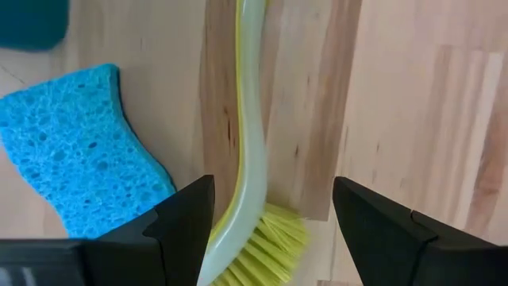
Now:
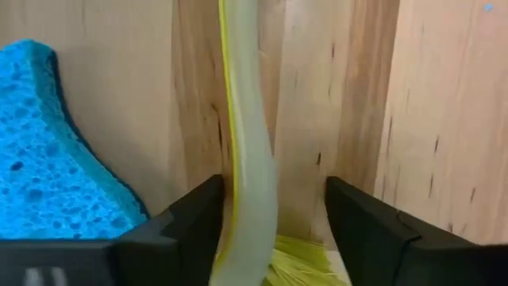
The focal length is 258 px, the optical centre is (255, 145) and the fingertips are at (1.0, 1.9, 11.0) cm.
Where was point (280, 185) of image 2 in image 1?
[269, 168]
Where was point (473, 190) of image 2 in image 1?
[402, 179]
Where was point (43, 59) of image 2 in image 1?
[114, 75]
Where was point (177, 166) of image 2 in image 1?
[196, 156]
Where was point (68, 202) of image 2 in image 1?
[124, 172]
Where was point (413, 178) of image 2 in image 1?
[361, 170]
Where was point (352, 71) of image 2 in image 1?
[321, 94]
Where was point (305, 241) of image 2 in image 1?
[285, 207]
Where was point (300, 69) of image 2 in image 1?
[286, 91]
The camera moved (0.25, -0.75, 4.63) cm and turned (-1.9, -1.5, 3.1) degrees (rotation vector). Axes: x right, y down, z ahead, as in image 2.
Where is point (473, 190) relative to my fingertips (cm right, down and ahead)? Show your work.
In image 1: (402, 179)
Lens distortion: small
Corrected for the turn = (402, 179) rotated by (1.9, 1.5, -3.1) degrees = (412, 163)
Disparity in x = 412 - 473 = -61 px
Pixels from centre = 412 - 255 = 157 px
Depth = (focal length * move right - pixels from centre * move ahead) / disparity = (258 * 0.25 - 157 * 4.63) / (-61) = (64.5 - 726.91) / (-61) = -662.41 / (-61) = 10.9 cm
Right of the camera = (x - centre x) * depth / focal length = (473 - 255) * 10.9 / 258 = 9.2 cm
Down from the camera = (y - centre y) * depth / focal length = (190 - 145) * 10.9 / 258 = 1.9 cm
From the fingertips = (right, down, depth) - fingertips = (9.2, 1.9, 10.9) - (1.0, 1.9, 11.0) = (8.2, 0.0, -0.1) cm
Between the fingers? no
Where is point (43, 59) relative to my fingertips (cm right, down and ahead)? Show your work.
In image 1: (114, 75)
Lens distortion: small
Corrected for the turn = (114, 75) rotated by (1.9, 1.5, -3.1) degrees = (118, 74)
Disparity in x = 118 - 43 = 75 px
Pixels from centre = 118 - 255 = -137 px
Depth = (focal length * move right - pixels from centre * move ahead) / disparity = (258 * 0.25 - (-137) * 4.63) / 75 = (64.5 - (-634.31)) / 75 = 698.81 / 75 = 9.3 cm
Right of the camera = (x - centre x) * depth / focal length = (43 - 255) * 9.3 / 258 = -7.6 cm
Down from the camera = (y - centre y) * depth / focal length = (59 - 145) * 9.3 / 258 = -3.1 cm
From the fingertips = (right, down, depth) - fingertips = (-7.6, -3.1, 9.3) - (1.0, 1.9, 11.0) = (-8.6, -5.0, -1.7) cm
Between the fingers? no
